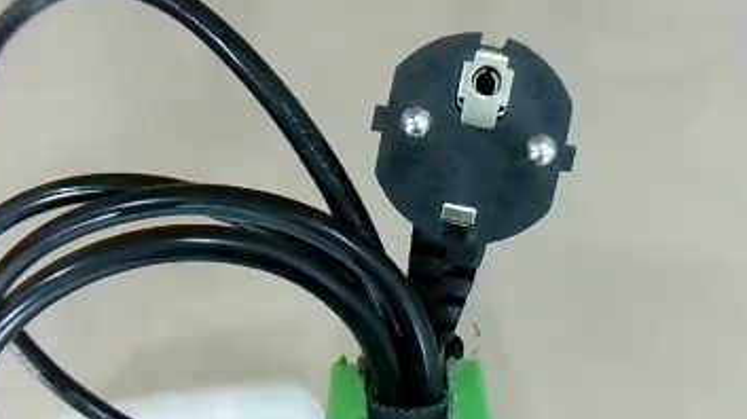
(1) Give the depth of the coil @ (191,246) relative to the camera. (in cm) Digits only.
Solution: 14
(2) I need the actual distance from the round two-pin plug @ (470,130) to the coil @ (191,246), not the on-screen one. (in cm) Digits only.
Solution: 5
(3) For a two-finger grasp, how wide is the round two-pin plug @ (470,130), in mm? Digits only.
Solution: 32
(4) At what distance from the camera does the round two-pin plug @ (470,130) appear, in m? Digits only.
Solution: 0.13
